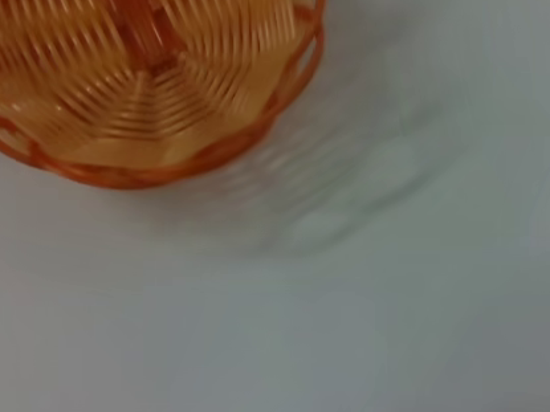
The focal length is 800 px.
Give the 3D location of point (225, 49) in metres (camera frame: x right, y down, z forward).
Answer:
(-0.016, -0.050, 0.257)

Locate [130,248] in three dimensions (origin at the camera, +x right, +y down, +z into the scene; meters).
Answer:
(-0.045, 0.013, 0.252)

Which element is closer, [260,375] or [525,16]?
[260,375]

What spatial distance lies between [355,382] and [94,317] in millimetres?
80

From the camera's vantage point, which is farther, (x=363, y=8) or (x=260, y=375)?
(x=363, y=8)

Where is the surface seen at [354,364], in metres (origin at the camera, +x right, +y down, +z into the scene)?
(0.023, 0.047, 0.235)

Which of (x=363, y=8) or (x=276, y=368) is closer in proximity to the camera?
(x=276, y=368)

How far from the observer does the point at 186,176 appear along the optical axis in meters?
0.220

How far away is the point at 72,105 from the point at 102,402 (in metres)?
0.091

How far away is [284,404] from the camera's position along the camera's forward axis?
232 mm

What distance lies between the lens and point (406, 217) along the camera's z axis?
249 millimetres

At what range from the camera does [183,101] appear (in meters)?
0.255

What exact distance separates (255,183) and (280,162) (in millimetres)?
11

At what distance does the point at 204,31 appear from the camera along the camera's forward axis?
264 mm

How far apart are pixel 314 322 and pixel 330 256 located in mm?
21

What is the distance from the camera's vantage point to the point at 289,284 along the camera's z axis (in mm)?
244

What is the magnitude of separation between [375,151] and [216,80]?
0.182 ft

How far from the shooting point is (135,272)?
24.9cm

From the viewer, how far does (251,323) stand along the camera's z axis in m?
0.241

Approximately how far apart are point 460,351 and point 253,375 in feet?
0.200

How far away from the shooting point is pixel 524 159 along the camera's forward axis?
252 mm
